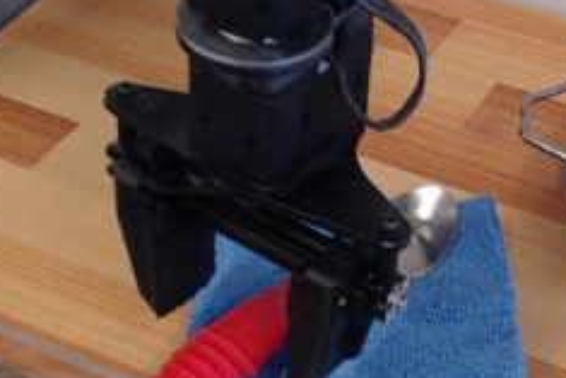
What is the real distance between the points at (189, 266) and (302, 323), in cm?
6.1
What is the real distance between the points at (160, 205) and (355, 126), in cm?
6.0
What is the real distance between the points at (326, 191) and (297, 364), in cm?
5.5
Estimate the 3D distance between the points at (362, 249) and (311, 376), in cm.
4.5
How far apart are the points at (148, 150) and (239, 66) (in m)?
0.070
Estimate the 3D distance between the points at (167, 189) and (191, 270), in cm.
3.9
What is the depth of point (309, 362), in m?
0.412
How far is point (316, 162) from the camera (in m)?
0.400
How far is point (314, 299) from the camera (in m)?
0.393
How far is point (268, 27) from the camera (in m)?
0.355
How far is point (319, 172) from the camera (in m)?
0.397
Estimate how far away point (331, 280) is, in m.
0.388
